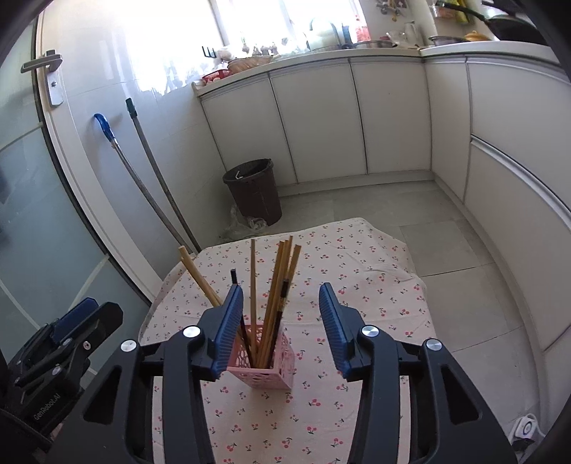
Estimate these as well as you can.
Judging by eye, the spot at (287, 223) is 111.2 cm from the camera.
Judging by eye, the spot at (393, 205) is 100.2 cm from the camera.
Looking through the camera, the spot at (246, 408) is about 26.3 cm away.
The distance from the camera to the spot at (206, 144) minus the distance to the spot at (246, 423) comes out to 80.7 cm.
A string stretched from the spot at (393, 205) to the spot at (287, 223) would measure 55.0 cm.
When the spot at (211, 136) and the spot at (333, 251) are compared by distance to the camera, the closer is the spot at (333, 251).
The distance of the spot at (206, 144) from the spot at (211, 136) is about 8.6 cm.
